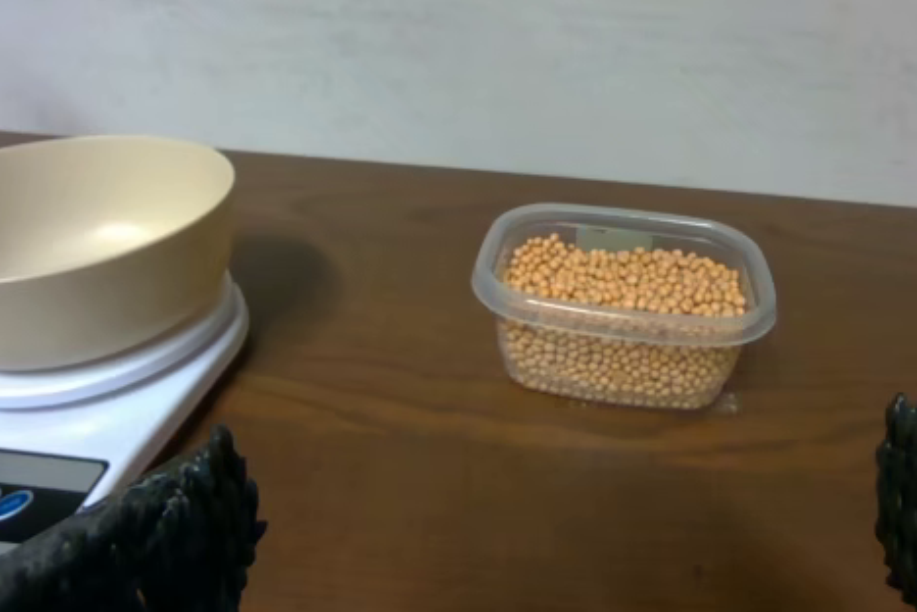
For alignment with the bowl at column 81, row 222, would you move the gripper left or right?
left
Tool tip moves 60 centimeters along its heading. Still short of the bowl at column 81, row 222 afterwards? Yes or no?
no
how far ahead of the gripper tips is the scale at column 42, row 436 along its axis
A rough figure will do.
15 centimeters
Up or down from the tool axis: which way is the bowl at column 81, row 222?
down
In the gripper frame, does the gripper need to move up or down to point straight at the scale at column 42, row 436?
down
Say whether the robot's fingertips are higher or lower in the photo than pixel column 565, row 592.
higher
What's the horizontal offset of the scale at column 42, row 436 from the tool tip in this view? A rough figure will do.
left: 23 centimeters
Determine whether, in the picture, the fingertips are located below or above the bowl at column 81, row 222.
below
